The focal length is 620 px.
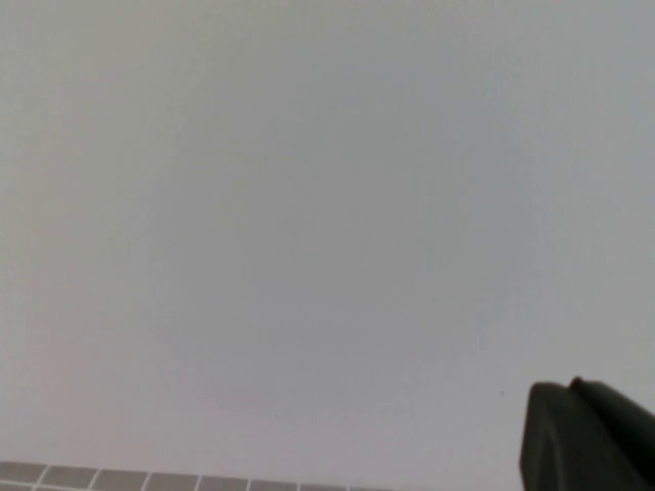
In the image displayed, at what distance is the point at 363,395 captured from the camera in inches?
18.28

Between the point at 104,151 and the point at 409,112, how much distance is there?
193 mm

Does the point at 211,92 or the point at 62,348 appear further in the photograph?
the point at 62,348

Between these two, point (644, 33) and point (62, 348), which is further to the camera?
point (62, 348)

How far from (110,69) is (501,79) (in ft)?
0.761

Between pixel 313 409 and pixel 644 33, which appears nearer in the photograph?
pixel 644 33

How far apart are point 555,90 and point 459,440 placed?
0.262 m

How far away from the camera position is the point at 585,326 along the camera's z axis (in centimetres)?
42.5

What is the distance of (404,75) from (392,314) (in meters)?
0.162

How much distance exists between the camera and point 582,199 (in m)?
0.387

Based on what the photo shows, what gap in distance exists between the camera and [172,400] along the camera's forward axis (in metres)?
0.479

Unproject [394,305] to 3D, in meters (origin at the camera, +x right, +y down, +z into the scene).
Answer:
(0.048, 0.032, 0.431)

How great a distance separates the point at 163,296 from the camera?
441mm

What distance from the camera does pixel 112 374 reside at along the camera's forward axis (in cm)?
47.4

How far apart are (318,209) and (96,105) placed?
151mm

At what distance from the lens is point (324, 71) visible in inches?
14.41

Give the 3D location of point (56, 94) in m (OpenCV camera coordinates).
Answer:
(-0.165, -0.101, 0.385)

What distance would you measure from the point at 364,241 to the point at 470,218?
2.73 inches

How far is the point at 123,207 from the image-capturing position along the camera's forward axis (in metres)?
0.412

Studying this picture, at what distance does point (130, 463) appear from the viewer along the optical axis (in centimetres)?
50.9

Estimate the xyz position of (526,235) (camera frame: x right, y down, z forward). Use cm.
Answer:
(12.9, -1.5, 40.0)
